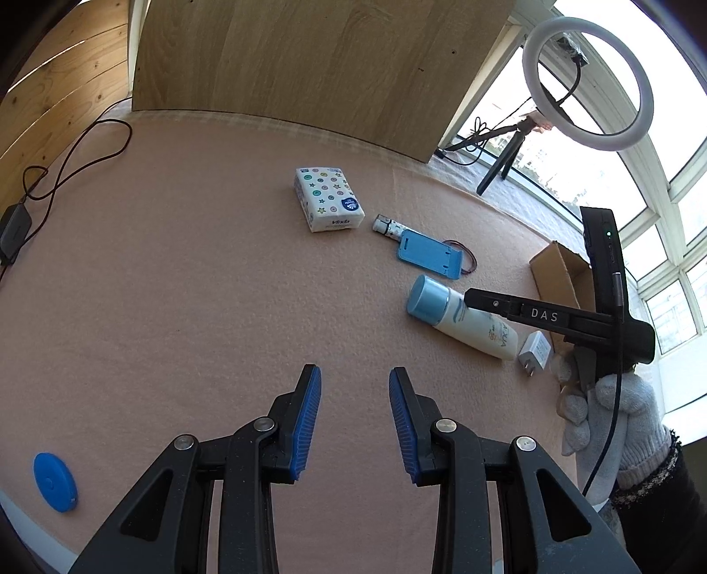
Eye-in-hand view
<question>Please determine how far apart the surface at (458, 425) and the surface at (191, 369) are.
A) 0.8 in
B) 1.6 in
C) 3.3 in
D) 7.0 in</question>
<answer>D) 7.0 in</answer>
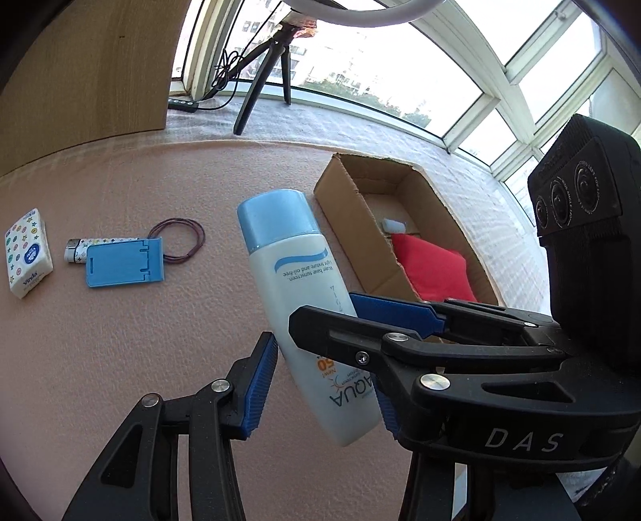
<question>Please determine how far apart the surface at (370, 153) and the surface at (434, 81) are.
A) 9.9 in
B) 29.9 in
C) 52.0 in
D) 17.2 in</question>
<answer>D) 17.2 in</answer>
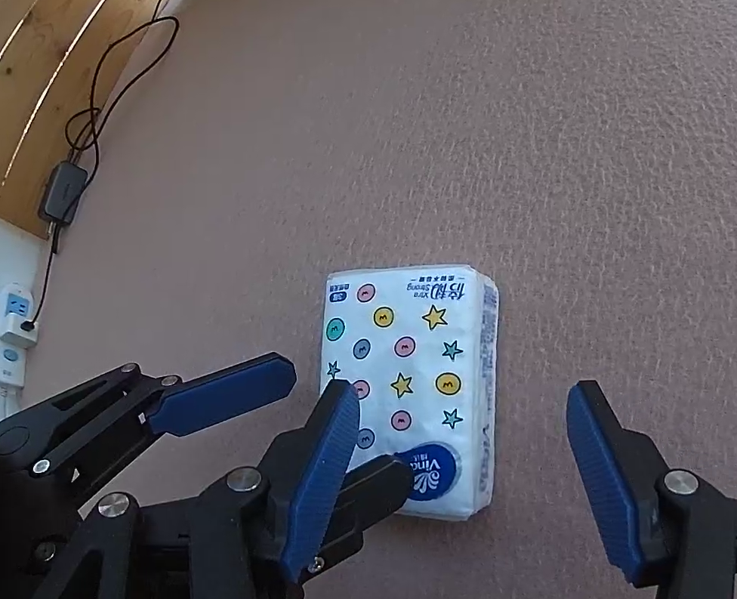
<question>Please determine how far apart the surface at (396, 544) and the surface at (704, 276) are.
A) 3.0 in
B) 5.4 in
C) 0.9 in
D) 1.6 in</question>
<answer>B) 5.4 in</answer>
